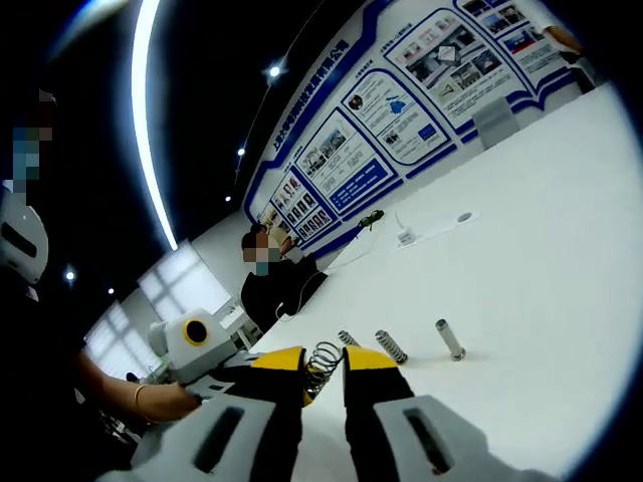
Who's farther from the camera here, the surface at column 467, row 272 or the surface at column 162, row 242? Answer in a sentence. I think the surface at column 162, row 242.
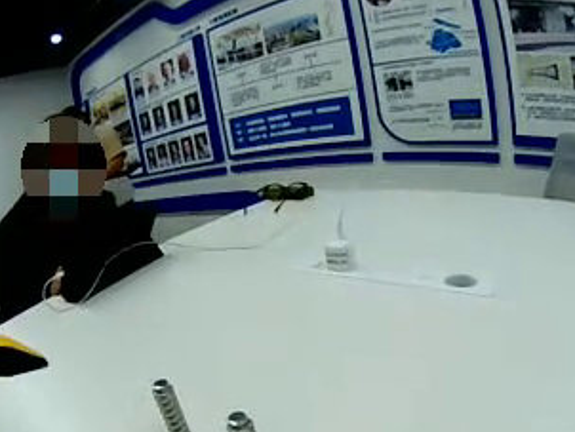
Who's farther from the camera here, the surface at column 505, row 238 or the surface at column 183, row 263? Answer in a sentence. I think the surface at column 183, row 263.
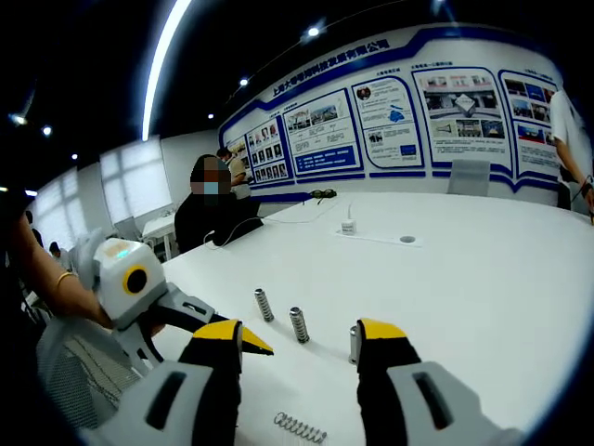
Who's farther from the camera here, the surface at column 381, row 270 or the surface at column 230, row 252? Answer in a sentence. I think the surface at column 230, row 252.
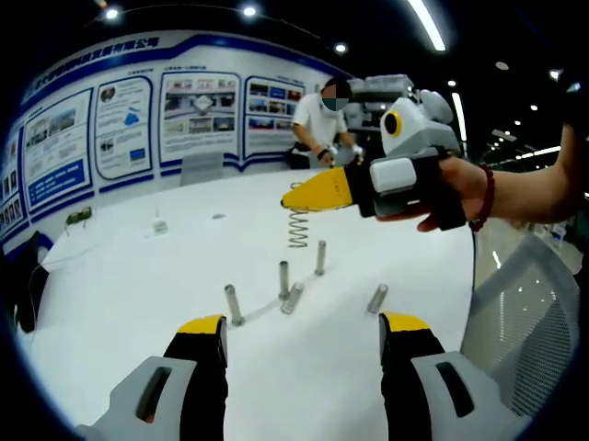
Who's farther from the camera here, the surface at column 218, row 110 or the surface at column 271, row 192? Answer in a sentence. I think the surface at column 218, row 110.
